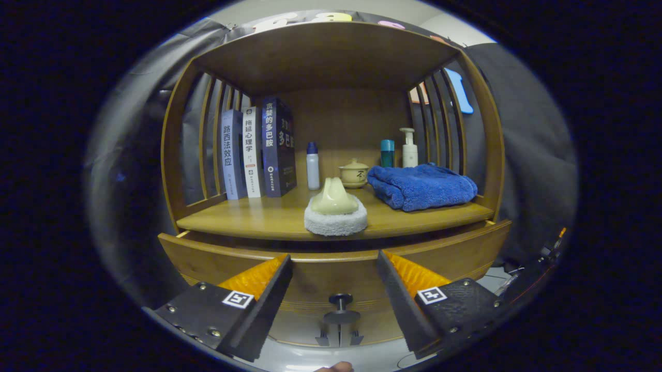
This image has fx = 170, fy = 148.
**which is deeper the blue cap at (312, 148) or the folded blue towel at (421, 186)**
The blue cap

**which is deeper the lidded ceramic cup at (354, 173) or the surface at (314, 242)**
The lidded ceramic cup at (354, 173)

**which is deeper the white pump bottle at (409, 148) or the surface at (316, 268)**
The white pump bottle at (409, 148)

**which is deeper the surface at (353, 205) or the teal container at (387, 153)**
The teal container at (387, 153)

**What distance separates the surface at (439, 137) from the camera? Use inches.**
13.5 inches

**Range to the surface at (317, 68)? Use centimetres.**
32.3 centimetres

